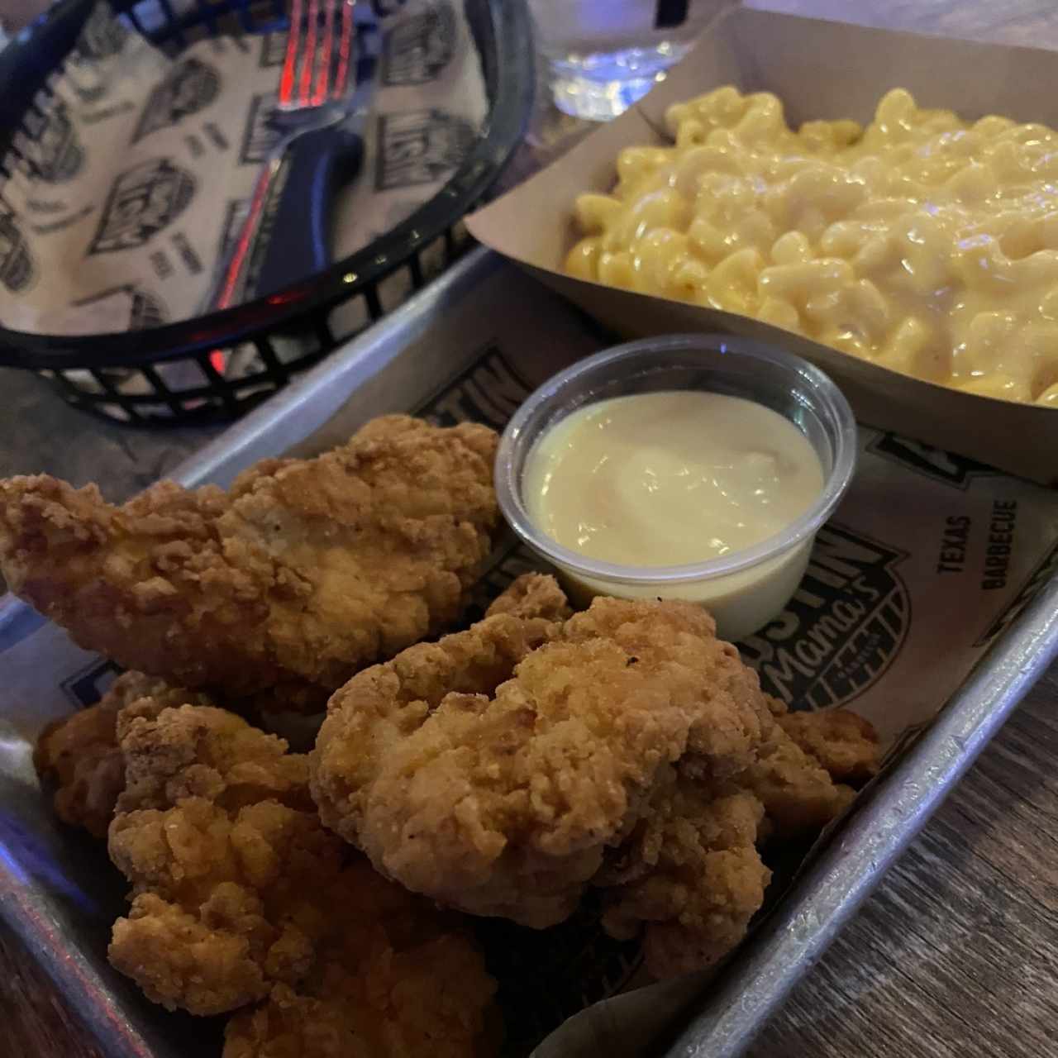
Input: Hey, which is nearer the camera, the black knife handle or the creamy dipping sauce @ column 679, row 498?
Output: It's the creamy dipping sauce.
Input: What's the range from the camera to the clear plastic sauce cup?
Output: 34.2 centimetres or so.
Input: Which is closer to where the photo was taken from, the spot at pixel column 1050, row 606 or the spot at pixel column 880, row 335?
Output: The spot at pixel column 1050, row 606 is closer to the camera.
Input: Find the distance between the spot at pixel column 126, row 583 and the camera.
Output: Roughly 27.6 centimetres from the viewpoint.
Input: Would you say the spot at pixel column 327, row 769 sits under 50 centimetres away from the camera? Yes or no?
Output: yes
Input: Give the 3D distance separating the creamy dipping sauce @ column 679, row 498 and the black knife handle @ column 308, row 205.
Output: Roughly 15.8 centimetres.
